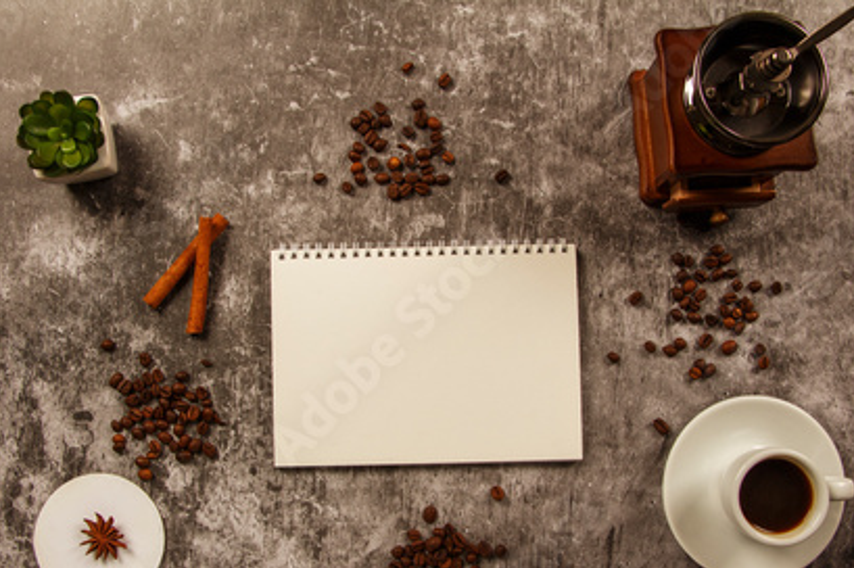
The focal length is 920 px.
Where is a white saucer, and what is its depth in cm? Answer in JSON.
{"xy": [704, 489], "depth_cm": 61.5}
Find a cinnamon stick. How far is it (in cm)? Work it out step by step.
Location: (203, 272)
Edge pixels: (193, 333), (209, 218)
Size in the image = √((209 - 193)² + (333 - 218)²) = 116 px
Physical size ≈ 8.1 cm
Distance = focal length · physical size / size in the image = 920 · 8.1 / 116 = 64.2 cm
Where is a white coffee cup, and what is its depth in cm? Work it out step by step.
Location: (779, 495)
Edge pixels: (723, 491), (850, 498)
Size in the image = √((850 - 723)² + (498 - 491)²) = 127 px
Physical size ≈ 8.2 cm
Distance = focal length · physical size / size in the image = 920 · 8.2 / 127 = 59.4 cm
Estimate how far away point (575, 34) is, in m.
0.66
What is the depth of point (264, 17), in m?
0.66
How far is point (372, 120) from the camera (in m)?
0.66
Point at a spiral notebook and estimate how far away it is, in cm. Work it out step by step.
Location: (424, 356)
Edge pixels: (274, 360), (579, 351)
Size in the image = √((579 - 274)² + (360 - 351)²) = 305 px
Physical size ≈ 21.4 cm
Distance = focal length · physical size / size in the image = 920 · 21.4 / 305 = 64.6 cm
